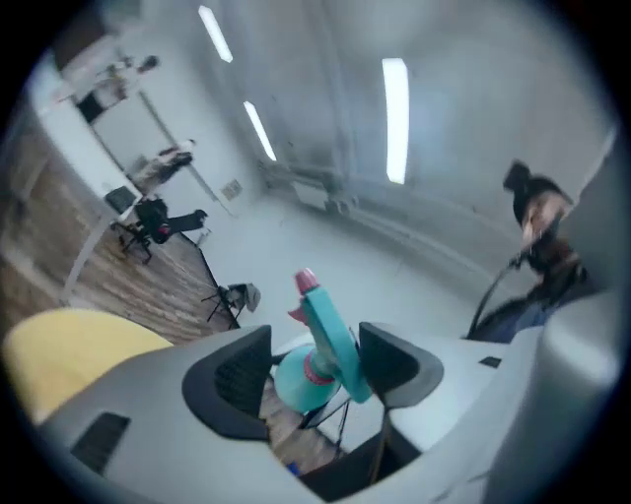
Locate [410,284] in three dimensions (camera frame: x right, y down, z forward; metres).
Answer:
(1.727, 0.631, 2.398)

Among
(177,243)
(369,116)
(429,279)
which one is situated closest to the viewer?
(369,116)

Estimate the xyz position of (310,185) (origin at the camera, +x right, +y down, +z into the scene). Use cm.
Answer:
(-12.6, -156.5, 341.3)

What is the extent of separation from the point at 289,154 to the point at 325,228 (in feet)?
8.115

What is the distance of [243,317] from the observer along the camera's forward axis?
274.9 cm

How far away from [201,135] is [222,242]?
3.246m

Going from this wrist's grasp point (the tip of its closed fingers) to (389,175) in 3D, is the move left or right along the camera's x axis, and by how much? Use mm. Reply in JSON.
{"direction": "right", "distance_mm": 1029}

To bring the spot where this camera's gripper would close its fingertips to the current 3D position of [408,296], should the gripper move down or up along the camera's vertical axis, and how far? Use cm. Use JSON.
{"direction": "down", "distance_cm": 76.3}

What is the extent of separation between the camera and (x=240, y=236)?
4198mm

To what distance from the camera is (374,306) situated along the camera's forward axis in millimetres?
2362

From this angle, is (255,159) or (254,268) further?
(255,159)

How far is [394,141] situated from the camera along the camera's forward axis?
55.89 inches

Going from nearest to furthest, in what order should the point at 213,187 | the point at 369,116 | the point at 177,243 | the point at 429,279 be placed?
the point at 369,116, the point at 429,279, the point at 177,243, the point at 213,187

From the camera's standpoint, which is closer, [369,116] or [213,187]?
[369,116]

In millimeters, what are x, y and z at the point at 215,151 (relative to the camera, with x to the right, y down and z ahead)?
(-2930, -2924, 3406)

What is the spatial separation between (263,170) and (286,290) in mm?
4294

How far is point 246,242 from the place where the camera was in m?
3.977

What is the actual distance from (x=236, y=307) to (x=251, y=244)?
1.980 m

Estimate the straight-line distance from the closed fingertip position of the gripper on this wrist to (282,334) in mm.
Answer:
2801

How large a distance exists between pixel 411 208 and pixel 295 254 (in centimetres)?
271.7

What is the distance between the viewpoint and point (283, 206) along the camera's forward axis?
453.5cm

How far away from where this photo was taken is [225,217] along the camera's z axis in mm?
4697

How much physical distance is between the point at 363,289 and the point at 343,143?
2.918 m

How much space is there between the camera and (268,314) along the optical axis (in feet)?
8.830

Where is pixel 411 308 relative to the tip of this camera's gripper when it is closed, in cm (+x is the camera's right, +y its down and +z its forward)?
(162.1, 93.7, 206.2)

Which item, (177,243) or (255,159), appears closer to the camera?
(177,243)

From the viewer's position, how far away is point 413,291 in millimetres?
2315
